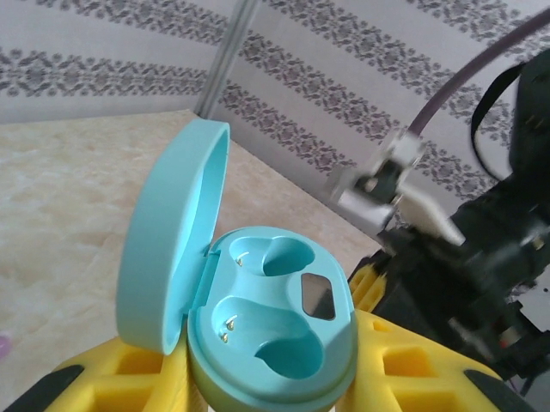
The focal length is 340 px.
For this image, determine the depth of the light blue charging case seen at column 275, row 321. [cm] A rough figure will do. About 8 cm
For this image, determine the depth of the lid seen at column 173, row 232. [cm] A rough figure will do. About 6 cm
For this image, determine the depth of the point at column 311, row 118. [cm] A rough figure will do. About 83 cm
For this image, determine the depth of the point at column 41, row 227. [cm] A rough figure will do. About 38 cm
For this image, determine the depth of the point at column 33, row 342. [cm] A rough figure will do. About 28 cm
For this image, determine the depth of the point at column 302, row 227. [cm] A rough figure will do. About 67 cm
